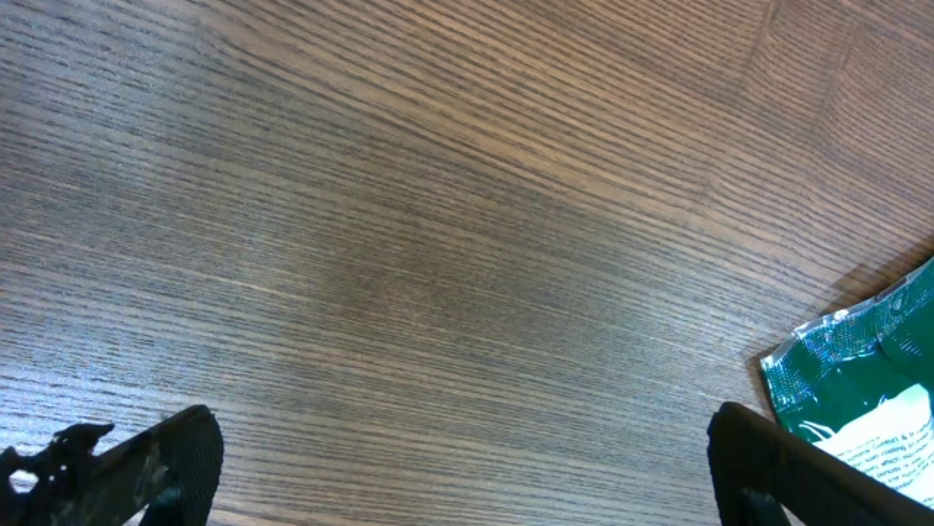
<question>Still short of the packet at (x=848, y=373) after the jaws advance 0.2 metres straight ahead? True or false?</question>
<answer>false</answer>
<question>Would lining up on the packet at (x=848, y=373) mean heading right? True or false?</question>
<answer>true</answer>
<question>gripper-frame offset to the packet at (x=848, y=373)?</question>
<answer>right by 0.150 metres, down by 0.048 metres, forward by 0.077 metres</answer>
